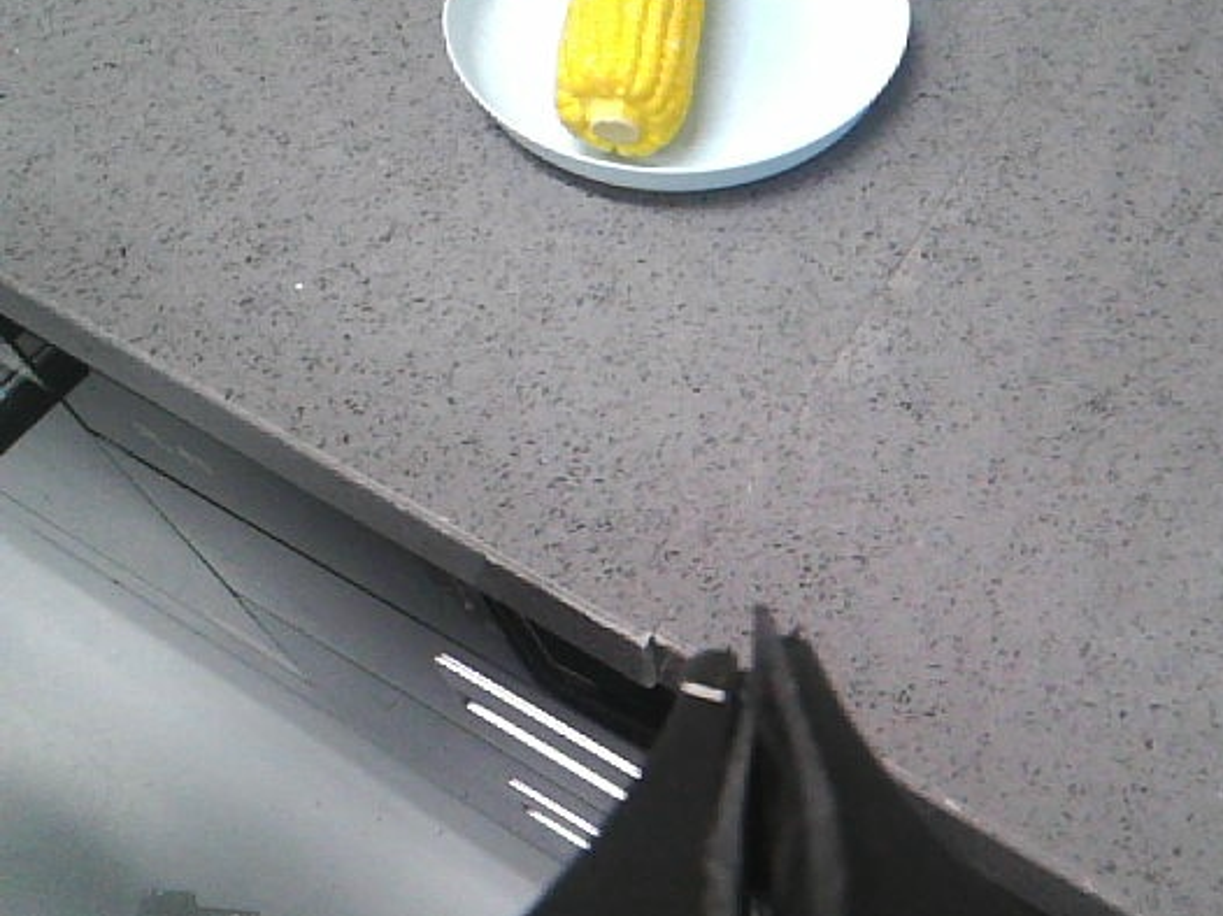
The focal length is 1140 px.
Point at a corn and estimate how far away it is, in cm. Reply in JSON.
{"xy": [635, 15], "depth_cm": 41.3}
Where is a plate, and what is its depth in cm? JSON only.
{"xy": [803, 54], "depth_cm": 46.9}
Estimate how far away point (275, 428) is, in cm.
37.1
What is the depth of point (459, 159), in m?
0.439
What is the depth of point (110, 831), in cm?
115.8
